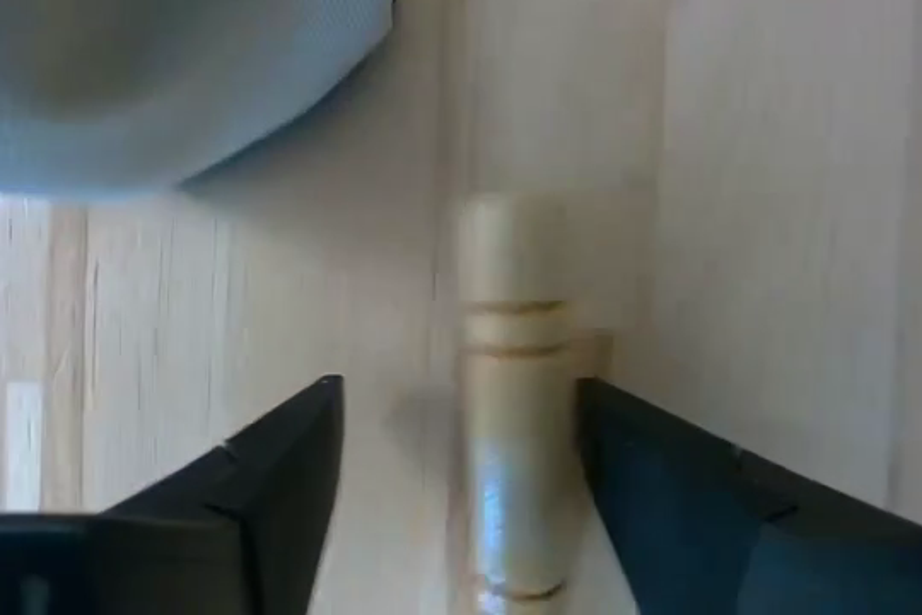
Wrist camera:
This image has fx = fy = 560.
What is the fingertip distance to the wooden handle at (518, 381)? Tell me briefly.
The wooden handle at (518, 381) is located 0.6 in from the end effector's fingertips.
